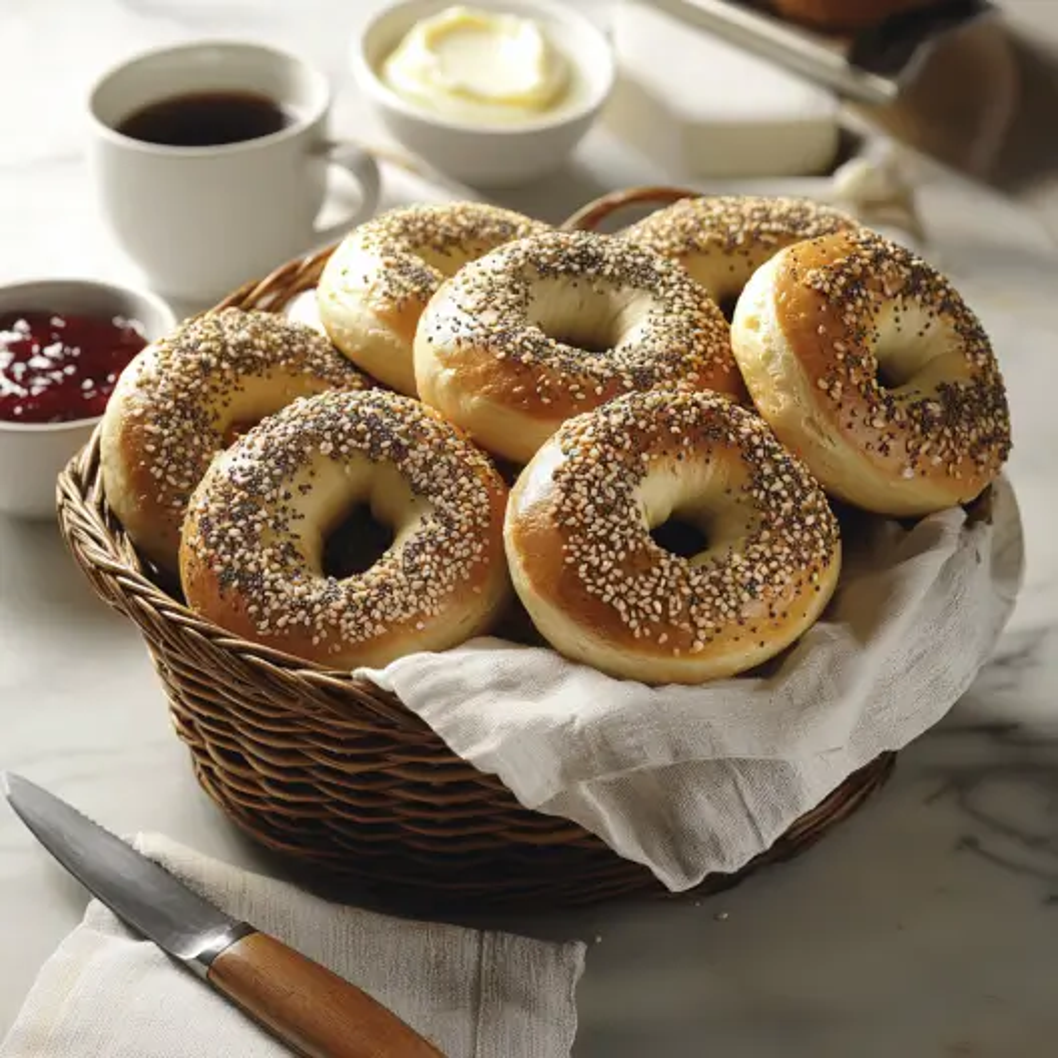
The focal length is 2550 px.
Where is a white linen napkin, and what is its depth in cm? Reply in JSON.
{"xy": [740, 726], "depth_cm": 77.5}
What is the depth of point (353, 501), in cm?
83.3
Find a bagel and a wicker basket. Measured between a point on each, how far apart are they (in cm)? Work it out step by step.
Bagel: pixel (646, 580), depth ≈ 78.0 cm
Wicker basket: pixel (359, 736), depth ≈ 77.0 cm
Gap in the image plane ≈ 9.9 cm
Depth gap = 78.0 − 77.0 = 1.0 cm
Straight-line distance = √(gap in the image plane² + depth gap²) = √(9.9² + 1.0²) = 10.0 cm
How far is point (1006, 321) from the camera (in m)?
1.134
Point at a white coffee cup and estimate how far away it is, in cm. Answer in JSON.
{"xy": [219, 183], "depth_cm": 103.4}
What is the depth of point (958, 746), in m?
0.905
